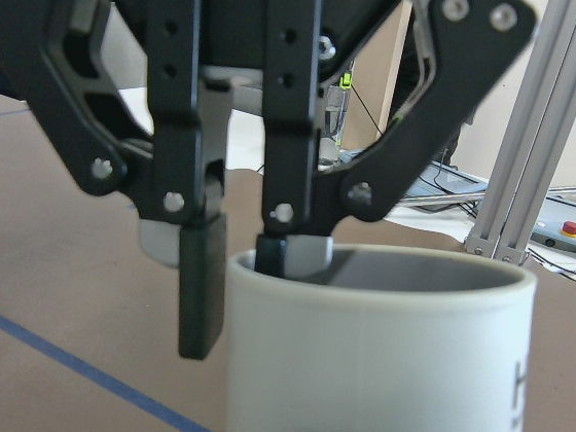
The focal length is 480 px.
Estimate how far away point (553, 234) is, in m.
0.881
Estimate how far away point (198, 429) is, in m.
0.299
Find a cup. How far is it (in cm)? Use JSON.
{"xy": [382, 361], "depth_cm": 9.6}
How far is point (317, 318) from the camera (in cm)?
9.8
